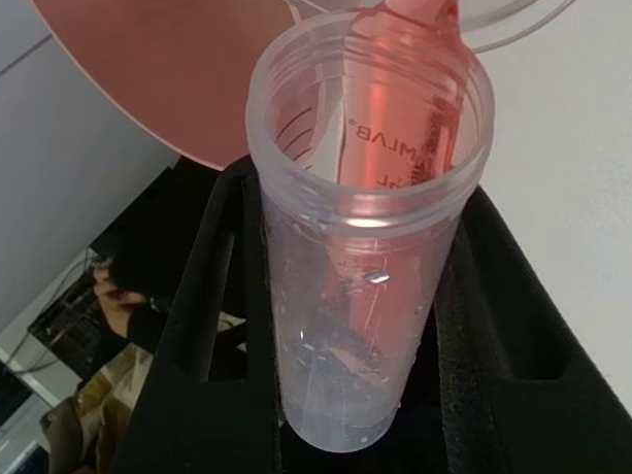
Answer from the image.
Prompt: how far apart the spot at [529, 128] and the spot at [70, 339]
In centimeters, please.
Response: 184.4cm

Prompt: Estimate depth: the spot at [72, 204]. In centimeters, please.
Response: 62.3cm

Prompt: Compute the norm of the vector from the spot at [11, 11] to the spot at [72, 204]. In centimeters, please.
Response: 27.5cm

